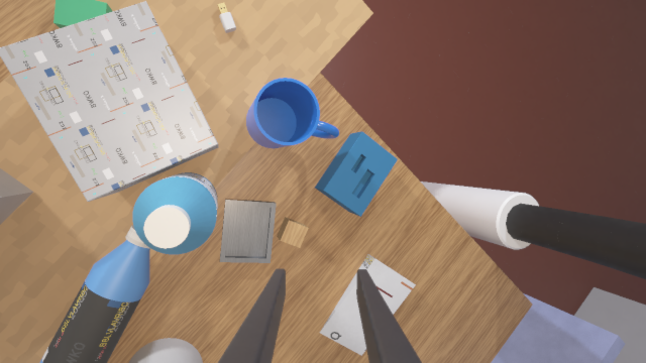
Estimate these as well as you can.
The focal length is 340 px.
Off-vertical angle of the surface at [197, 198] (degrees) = 31°
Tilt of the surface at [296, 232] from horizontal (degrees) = 0°
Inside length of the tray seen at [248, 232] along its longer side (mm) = 65 millimetres
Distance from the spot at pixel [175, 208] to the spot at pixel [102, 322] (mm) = 188 millimetres
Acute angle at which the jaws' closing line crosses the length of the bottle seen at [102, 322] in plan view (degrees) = 63°
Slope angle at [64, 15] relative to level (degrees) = 0°
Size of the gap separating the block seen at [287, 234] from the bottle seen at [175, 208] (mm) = 83 millimetres
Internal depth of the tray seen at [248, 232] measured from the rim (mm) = 8 millimetres
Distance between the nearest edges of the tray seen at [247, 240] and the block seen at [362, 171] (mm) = 56 millimetres
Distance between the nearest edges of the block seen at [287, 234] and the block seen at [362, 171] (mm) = 48 millimetres
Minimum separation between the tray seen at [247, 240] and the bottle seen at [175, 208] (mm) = 9 millimetres
